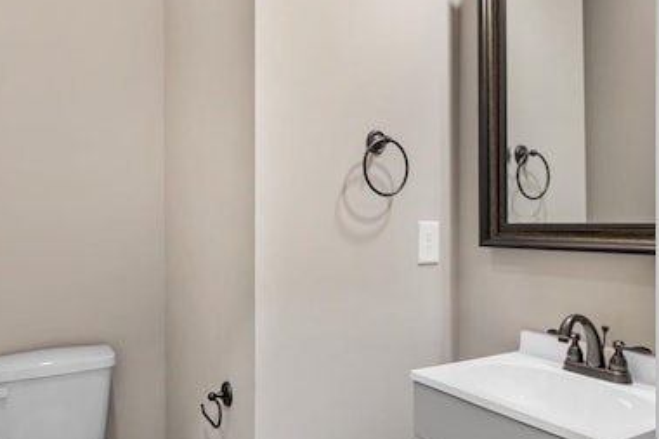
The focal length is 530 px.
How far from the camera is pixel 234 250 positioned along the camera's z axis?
149cm

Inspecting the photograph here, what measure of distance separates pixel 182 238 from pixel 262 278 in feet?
2.12

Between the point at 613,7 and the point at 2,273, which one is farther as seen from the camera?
the point at 2,273

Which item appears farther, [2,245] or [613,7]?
[2,245]

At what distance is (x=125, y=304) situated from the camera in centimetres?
203

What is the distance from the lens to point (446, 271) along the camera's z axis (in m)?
1.77

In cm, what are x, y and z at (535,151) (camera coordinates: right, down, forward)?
(59, -19, 157)

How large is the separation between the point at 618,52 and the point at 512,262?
62 centimetres

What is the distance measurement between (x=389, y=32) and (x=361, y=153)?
388 mm

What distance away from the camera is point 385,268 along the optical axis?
5.30 feet

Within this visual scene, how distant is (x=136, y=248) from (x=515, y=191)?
1412 mm

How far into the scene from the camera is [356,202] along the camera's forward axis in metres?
1.55

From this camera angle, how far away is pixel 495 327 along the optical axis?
5.47ft

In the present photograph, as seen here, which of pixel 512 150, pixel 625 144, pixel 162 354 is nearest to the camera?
pixel 625 144

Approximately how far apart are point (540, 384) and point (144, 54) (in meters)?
1.81

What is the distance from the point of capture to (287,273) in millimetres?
1425

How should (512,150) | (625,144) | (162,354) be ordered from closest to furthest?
(625,144), (512,150), (162,354)

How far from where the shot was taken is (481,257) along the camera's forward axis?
5.64ft

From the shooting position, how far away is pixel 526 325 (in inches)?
62.0

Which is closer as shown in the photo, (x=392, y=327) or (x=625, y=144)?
(x=625, y=144)

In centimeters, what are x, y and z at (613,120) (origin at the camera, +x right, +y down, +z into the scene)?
(71, -25, 140)

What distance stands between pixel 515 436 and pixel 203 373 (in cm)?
102

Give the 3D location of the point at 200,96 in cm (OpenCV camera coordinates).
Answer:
(-43, -41, 174)
